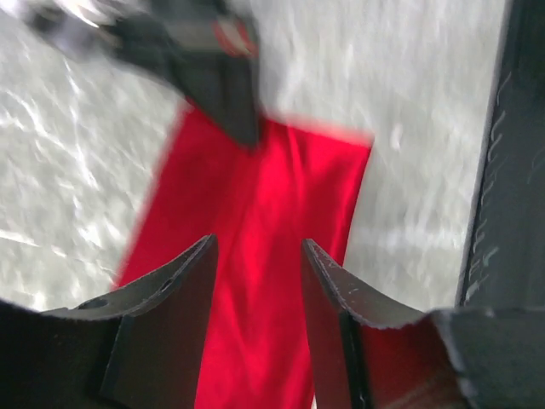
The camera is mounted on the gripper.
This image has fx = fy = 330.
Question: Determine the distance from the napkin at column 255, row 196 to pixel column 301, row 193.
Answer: about 3.7 centimeters

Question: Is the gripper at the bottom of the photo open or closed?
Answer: The gripper is open, with a gap between its two fingers.

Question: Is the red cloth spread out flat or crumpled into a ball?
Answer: Mostly spread out, with some creases

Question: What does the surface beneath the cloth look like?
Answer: It is a pale grey, marbled surface with a slight shine.

